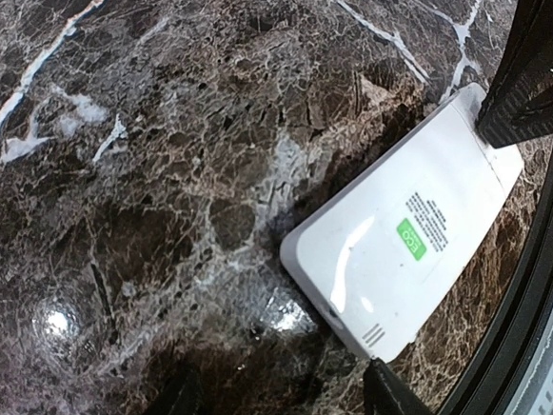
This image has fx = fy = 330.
**Question:** please estimate depth for the surface at (382, 365)
Options: 0.083 metres | 0.044 metres | 0.024 metres | 0.156 metres
**Answer:** 0.083 metres

**Question:** please estimate depth for the surface at (45, 360)
Options: 0.082 metres | 0.333 metres | 0.165 metres | 0.041 metres
**Answer:** 0.082 metres

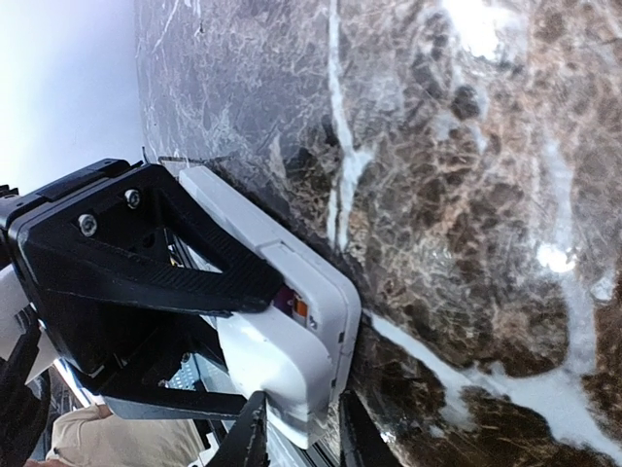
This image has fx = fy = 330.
**Question:** please estimate depth for the surface at (526, 261)
Options: 0.044 metres | 0.023 metres
**Answer:** 0.044 metres

**Question:** please estimate depth for the surface at (370, 58)
Options: 0.574 metres | 0.130 metres | 0.062 metres | 0.273 metres
**Answer:** 0.062 metres

